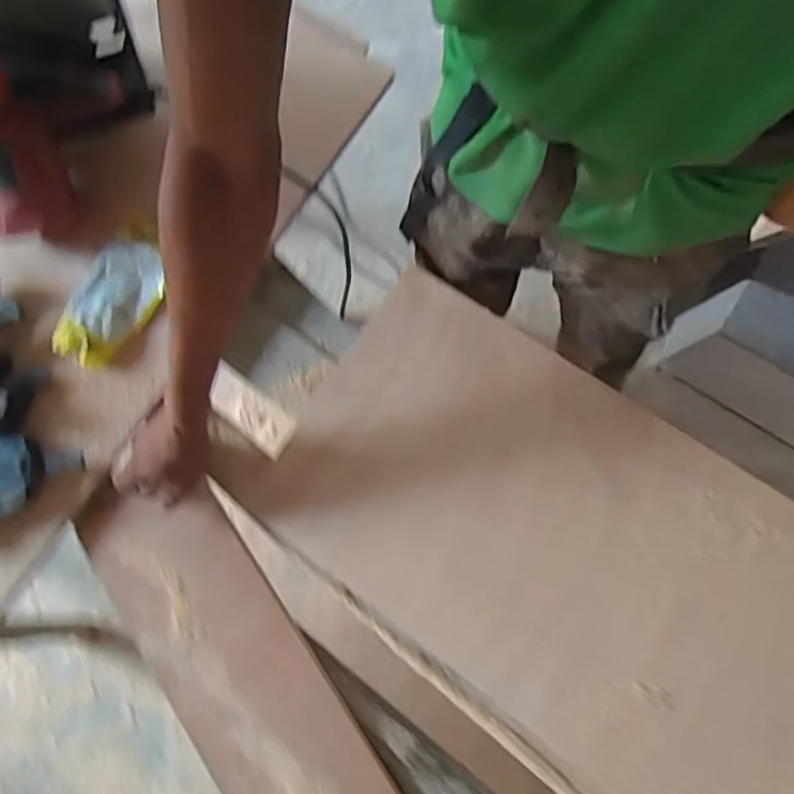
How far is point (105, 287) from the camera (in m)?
0.649
